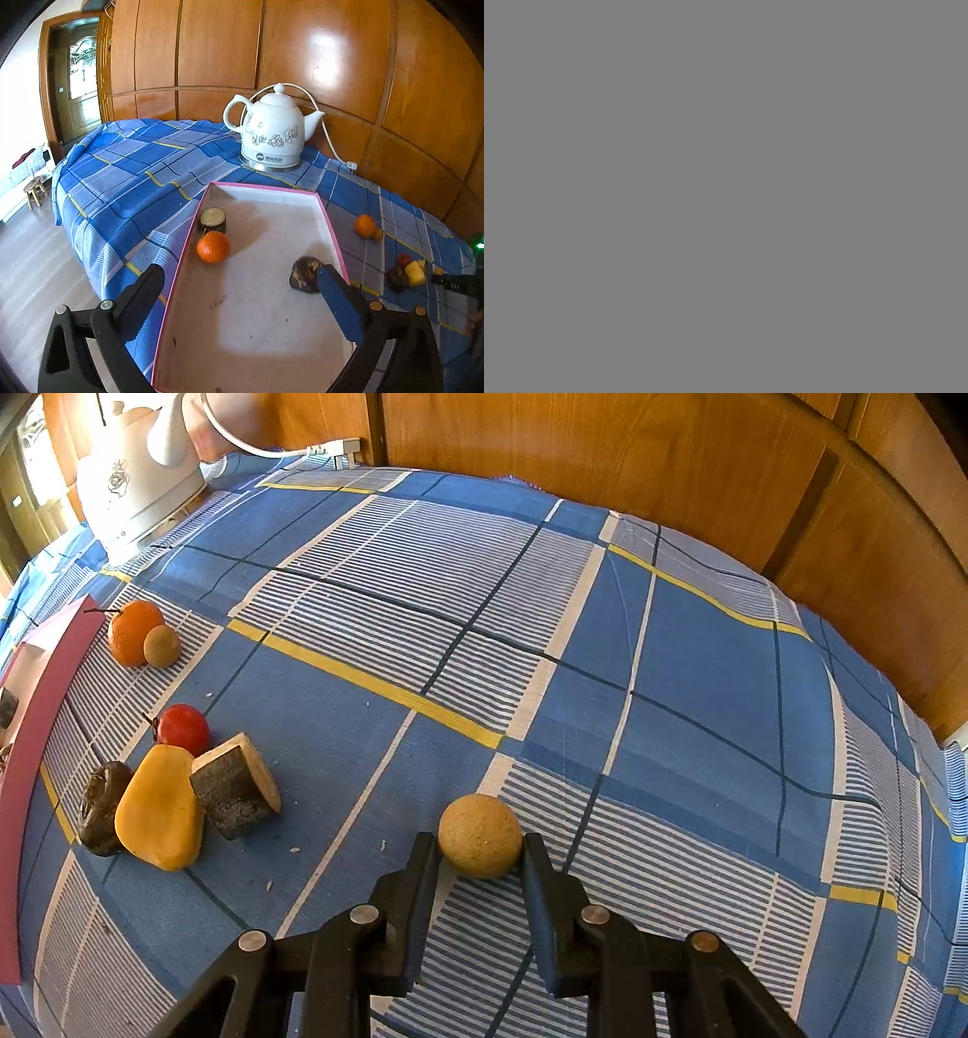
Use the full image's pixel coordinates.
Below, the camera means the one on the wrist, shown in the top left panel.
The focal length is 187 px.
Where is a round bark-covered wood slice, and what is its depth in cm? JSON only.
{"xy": [213, 219], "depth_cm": 24.3}
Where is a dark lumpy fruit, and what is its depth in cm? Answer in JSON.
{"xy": [302, 272], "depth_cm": 19.1}
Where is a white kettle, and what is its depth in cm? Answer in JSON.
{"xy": [272, 133], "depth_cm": 35.6}
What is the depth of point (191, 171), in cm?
36.7
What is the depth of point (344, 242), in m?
0.27
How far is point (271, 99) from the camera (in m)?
0.35
